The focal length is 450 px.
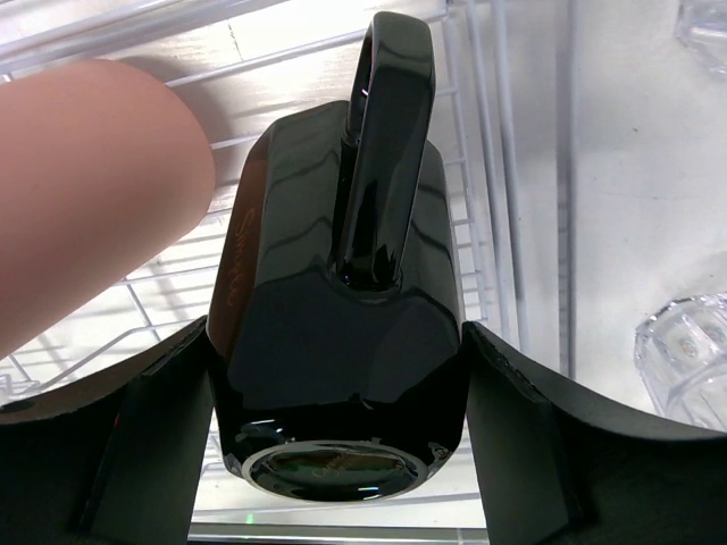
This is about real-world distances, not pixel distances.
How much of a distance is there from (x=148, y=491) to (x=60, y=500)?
2.8cm

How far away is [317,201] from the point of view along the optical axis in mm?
118

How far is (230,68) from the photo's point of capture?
0.677 ft

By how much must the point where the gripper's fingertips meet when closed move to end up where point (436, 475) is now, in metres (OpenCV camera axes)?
(0.064, 0.136, 0.192)

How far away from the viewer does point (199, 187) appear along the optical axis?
19.9 cm

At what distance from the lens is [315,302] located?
103 millimetres

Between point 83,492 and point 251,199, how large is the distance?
8.1 cm

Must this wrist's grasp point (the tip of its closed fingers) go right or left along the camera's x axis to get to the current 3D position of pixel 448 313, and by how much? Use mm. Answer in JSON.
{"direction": "right", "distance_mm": 27}

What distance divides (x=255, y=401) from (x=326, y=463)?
2.6 centimetres

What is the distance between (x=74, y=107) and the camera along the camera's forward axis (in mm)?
147

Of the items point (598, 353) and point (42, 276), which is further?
point (598, 353)

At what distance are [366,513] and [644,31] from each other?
1.248ft

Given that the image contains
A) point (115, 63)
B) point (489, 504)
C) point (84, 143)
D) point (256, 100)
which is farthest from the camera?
point (256, 100)

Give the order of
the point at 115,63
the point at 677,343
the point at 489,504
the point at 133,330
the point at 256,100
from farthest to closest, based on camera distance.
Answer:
1. the point at 133,330
2. the point at 677,343
3. the point at 256,100
4. the point at 115,63
5. the point at 489,504

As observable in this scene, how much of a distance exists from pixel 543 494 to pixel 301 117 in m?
0.121

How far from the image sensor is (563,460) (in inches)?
2.74

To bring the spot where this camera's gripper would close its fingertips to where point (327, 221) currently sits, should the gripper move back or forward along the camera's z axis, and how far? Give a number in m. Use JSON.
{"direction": "back", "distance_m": 0.036}

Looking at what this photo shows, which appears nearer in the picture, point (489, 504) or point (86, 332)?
point (489, 504)

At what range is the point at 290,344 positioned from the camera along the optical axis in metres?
0.101

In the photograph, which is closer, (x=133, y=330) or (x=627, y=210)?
(x=627, y=210)

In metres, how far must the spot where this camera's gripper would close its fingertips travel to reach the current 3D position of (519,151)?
0.130

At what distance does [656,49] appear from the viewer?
7.33 inches

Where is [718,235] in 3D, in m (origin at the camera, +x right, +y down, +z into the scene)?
(0.182, -0.020, 0.225)

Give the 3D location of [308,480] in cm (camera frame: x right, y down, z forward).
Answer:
(-1.4, 5.5, 11.8)

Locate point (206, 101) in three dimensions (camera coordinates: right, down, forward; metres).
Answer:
(-0.076, -0.085, 0.215)

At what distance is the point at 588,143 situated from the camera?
0.684 ft

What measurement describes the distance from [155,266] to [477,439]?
22.1cm
